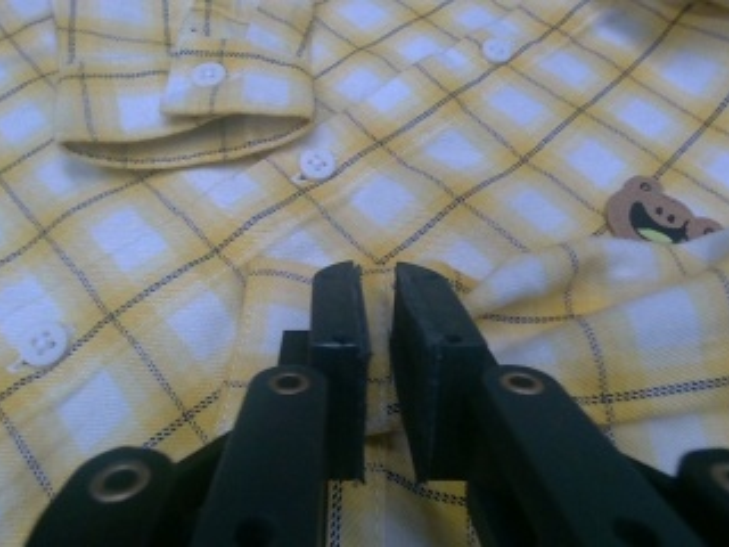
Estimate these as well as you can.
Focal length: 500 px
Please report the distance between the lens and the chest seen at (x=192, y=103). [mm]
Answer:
Approx. 137 millimeters
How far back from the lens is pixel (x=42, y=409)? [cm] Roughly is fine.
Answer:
Approx. 10 centimeters
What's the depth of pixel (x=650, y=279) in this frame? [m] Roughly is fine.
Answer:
Approx. 0.11 meters
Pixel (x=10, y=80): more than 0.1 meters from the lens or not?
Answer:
Yep
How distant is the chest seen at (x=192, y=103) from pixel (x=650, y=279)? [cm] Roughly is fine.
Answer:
Approx. 12 centimeters
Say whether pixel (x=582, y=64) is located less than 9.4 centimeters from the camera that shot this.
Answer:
Nope
